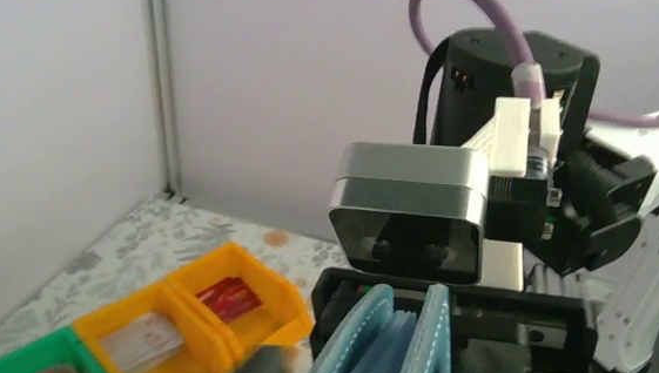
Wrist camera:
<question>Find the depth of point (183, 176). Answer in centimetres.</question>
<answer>It's roughly 104.5 centimetres from the lens.</answer>
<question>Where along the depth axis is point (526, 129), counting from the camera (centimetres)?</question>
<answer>Its depth is about 14.7 centimetres.</answer>
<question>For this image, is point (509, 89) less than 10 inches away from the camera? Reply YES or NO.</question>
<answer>YES.</answer>
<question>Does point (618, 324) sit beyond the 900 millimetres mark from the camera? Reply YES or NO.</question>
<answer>NO.</answer>
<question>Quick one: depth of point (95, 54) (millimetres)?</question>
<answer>It's roughly 770 millimetres from the lens.</answer>
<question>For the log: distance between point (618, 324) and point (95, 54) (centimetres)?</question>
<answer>Best guess: 77.7 centimetres.</answer>
